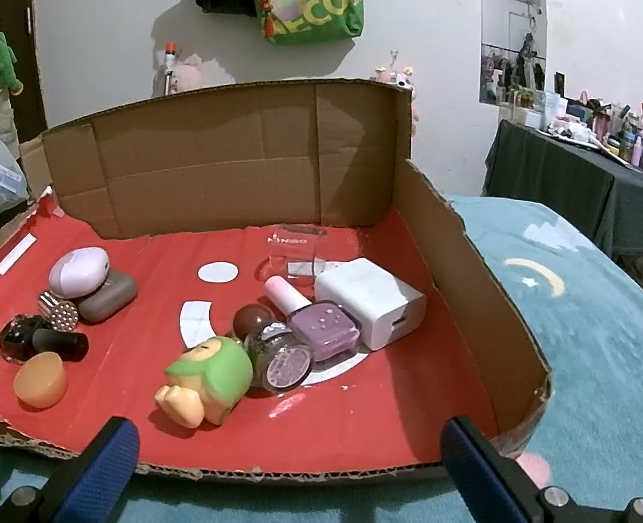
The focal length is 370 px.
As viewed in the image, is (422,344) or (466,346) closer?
(466,346)

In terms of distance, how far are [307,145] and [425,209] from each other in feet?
0.421

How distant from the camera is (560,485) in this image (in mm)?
125

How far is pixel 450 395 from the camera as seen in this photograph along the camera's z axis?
164mm

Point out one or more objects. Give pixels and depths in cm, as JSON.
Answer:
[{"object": "figurine", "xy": [210, 384], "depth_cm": 14.4}]

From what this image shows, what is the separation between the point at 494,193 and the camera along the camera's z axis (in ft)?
4.362

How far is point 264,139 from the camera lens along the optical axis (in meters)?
0.307

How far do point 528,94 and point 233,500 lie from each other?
150.1 cm

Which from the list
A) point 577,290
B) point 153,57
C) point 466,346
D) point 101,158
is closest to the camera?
point 466,346

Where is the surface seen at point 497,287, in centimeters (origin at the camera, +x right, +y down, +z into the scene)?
(7.4, 0.8, 13.9)

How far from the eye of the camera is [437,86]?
1187mm

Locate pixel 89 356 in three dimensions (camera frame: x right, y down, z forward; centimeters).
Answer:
(-14.8, 5.7, 19.4)

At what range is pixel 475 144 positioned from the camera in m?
1.296

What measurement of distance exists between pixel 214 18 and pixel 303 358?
4.305ft

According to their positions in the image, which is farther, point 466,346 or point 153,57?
point 153,57

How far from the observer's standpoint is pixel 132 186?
12.57 inches

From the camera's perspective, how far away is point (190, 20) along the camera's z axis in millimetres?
1041

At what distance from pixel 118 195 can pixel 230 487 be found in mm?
300
